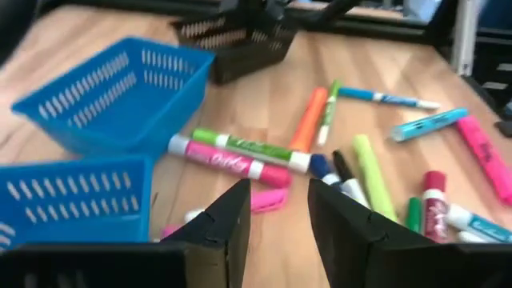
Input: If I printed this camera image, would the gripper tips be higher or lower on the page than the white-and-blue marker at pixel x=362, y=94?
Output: Lower
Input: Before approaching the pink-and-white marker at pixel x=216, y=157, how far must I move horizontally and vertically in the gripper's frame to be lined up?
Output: Left by 4.9 centimeters; down by 3.7 centimeters
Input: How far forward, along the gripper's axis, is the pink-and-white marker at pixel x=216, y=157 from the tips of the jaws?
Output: 12.8 centimeters
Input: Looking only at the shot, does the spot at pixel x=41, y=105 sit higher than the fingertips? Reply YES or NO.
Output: YES
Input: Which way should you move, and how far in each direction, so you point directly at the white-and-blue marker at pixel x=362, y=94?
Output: Right by 12.9 centimeters; up by 0.2 centimeters
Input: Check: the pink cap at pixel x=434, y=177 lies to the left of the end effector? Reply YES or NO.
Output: NO
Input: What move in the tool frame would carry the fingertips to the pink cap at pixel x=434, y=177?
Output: Right by 15.9 centimeters; down by 5.6 centimeters; forward by 12.5 centimeters
